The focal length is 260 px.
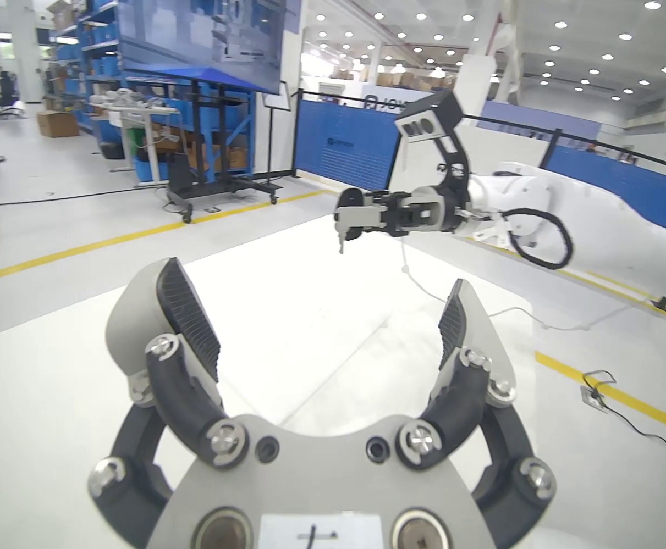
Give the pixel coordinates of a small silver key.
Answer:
[341,242]

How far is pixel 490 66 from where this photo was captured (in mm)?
5443

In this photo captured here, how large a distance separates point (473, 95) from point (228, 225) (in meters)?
6.605

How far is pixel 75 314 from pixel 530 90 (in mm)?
8404

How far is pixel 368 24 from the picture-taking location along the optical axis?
5.336 meters

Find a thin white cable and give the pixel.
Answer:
[515,309]

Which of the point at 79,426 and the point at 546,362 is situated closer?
the point at 79,426

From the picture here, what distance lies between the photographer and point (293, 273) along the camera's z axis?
0.511 meters

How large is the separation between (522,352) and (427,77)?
7116 millimetres

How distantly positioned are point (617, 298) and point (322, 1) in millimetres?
6815

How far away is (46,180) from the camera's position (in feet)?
7.363

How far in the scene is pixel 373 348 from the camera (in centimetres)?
39.9

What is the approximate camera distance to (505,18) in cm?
486.8

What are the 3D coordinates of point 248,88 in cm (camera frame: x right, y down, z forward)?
(-68.8, -150.9, 204.5)

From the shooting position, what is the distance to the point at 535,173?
1.018 feet

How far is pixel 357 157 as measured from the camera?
119.16 inches

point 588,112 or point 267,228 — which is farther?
point 588,112

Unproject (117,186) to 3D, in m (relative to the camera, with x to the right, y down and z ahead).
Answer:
(-2.078, -0.853, 2.401)

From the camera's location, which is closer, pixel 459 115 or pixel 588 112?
pixel 459 115

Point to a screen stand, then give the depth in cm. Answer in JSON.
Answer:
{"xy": [198, 132], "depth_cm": 213.5}
